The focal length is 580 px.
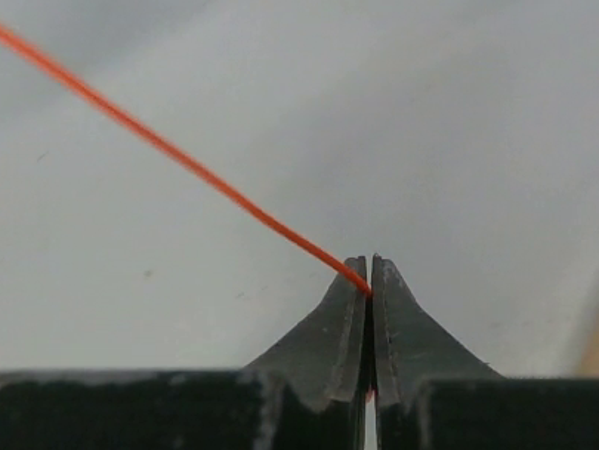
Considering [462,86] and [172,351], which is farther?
[462,86]

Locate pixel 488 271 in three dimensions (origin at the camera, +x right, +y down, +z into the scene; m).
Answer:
(0.120, 0.030, 0.355)

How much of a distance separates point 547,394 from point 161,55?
1.325 feet

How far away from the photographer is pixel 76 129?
39.2 centimetres

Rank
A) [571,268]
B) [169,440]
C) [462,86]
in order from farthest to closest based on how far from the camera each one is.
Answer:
[462,86], [571,268], [169,440]

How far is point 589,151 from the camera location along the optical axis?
36.9 centimetres

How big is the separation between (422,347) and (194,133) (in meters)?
0.322

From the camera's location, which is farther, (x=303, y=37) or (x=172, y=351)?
(x=303, y=37)

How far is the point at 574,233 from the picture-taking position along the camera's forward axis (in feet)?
1.173

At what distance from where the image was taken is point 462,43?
0.393 metres

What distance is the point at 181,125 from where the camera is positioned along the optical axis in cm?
38.9

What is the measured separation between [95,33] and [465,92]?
10.05 inches

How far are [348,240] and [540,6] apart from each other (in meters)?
0.223

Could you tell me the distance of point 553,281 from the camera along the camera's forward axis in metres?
0.351

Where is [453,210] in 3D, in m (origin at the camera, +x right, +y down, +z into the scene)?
(0.100, -0.009, 0.366)

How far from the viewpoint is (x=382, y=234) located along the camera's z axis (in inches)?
14.38

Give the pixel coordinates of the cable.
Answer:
[119, 113]

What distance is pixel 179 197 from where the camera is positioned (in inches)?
14.89
